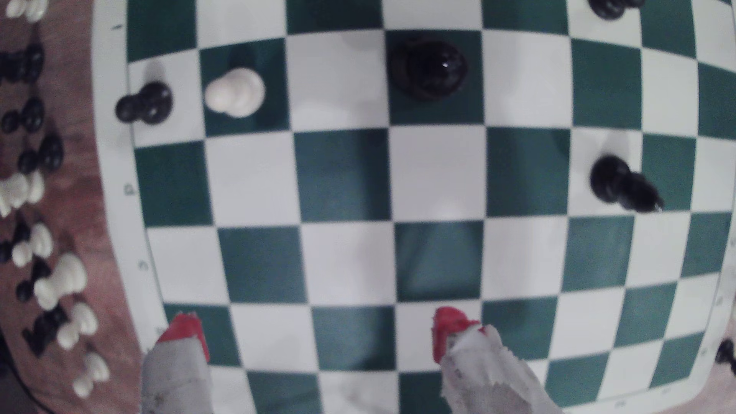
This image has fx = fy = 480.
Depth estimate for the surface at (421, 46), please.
around 0.152 metres
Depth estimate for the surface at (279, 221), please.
around 0.192 metres
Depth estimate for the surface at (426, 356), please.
around 0.214 metres
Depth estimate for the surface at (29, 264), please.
around 0.198 metres
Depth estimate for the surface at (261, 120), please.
around 0.178 metres
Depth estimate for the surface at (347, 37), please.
around 0.168 metres
